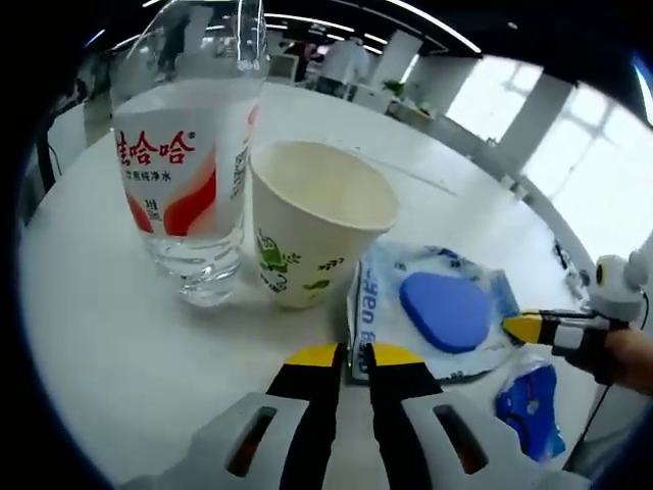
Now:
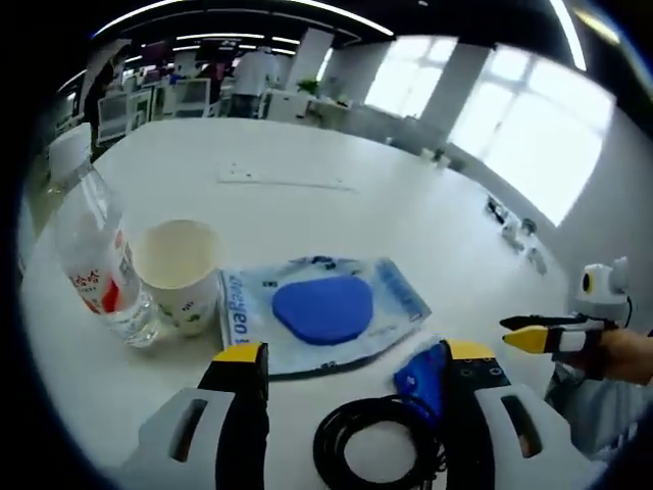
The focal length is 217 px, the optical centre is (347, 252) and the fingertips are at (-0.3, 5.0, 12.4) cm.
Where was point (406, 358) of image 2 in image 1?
[508, 379]
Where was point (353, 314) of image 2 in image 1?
[474, 324]
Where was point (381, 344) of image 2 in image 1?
[495, 360]
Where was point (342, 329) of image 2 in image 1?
[466, 337]
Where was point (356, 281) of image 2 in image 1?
[475, 288]
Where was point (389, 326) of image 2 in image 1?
[499, 343]
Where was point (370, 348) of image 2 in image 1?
[489, 363]
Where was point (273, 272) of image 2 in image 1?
[407, 253]
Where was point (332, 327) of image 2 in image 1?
[458, 333]
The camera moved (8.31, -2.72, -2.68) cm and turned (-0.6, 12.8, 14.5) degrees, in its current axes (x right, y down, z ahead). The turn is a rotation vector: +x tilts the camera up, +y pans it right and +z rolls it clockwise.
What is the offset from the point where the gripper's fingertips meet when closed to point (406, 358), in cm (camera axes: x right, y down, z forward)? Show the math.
In image 1: (508, 379)
Lens distortion: too large to triangulate
Depth by eye ~ 20.7 cm
Right of the camera ~ 6.3 cm
Down from the camera ~ 11.4 cm
From the fingertips = (right, down, depth) - fingertips = (6.3, 11.4, 20.7) - (-0.3, 5.0, 12.4) = (6.6, 6.4, 8.3) cm
Between the fingers? no
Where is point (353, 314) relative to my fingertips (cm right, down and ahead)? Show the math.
In image 1: (474, 324)
Lens distortion: too large to triangulate
Depth by eye ~ 21.5 cm
Right of the camera ~ 0.6 cm
Down from the camera ~ 6.4 cm
From the fingertips = (right, down, depth) - fingertips = (0.6, 6.4, 21.5) - (-0.3, 5.0, 12.4) = (0.9, 1.4, 9.1) cm
Between the fingers? no
